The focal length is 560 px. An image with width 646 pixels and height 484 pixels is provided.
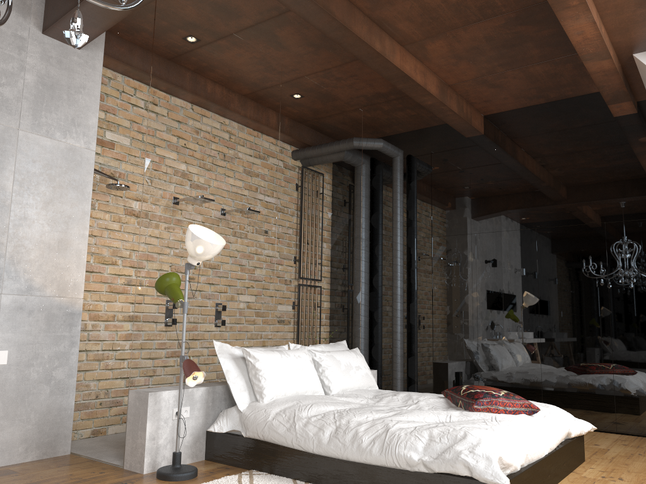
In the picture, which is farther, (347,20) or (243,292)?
(243,292)

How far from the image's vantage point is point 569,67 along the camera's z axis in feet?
17.1

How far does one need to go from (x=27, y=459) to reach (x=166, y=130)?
8.00ft

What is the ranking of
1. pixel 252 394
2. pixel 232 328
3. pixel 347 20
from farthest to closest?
1. pixel 232 328
2. pixel 347 20
3. pixel 252 394

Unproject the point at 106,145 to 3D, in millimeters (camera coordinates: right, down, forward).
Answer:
(-1879, -836, 4864)

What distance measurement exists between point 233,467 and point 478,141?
4.48 meters

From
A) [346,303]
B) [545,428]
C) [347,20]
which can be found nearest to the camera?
[545,428]

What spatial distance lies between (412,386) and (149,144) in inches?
164

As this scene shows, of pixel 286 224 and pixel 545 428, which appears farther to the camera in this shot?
pixel 286 224

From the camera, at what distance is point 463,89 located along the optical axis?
5739 millimetres

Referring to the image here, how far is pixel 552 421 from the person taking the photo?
3.67 m

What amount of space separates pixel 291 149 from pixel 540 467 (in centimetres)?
335

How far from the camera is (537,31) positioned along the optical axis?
4.59 m

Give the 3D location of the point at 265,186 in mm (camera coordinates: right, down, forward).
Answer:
(-506, -484, 4907)

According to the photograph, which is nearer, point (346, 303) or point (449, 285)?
point (346, 303)

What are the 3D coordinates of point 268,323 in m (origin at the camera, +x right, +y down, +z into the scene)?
(-0.47, 0.70, 4.81)

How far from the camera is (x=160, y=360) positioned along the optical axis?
3.89 meters

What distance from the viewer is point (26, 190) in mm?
3857

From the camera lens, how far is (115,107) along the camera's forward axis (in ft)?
16.3

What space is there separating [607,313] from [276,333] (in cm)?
320

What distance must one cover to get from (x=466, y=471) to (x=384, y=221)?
451 cm

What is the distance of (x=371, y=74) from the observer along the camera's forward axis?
5.43 meters

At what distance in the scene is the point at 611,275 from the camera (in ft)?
17.8
